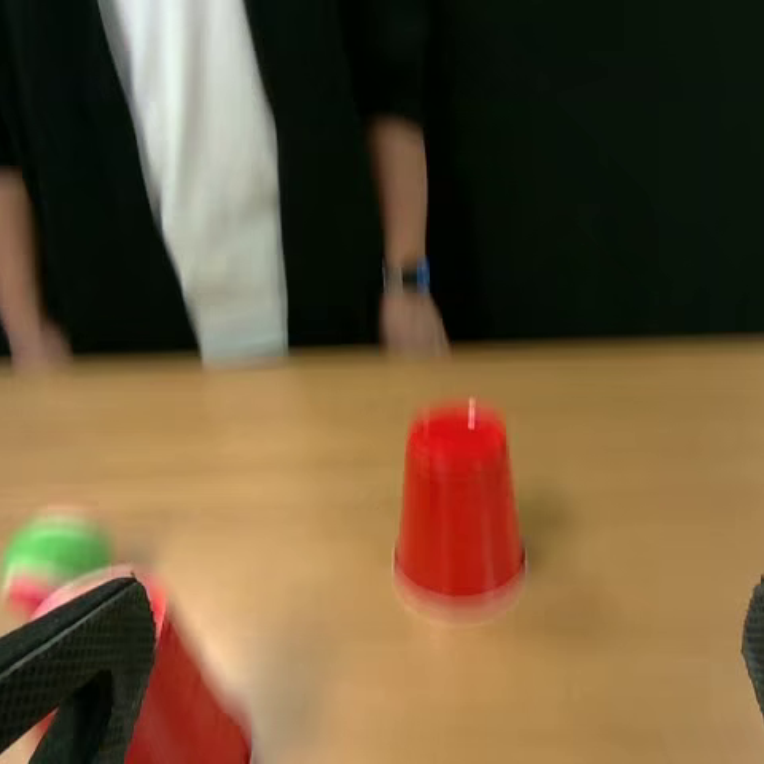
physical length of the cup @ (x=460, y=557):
0.138 meters
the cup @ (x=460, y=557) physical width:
0.073 meters
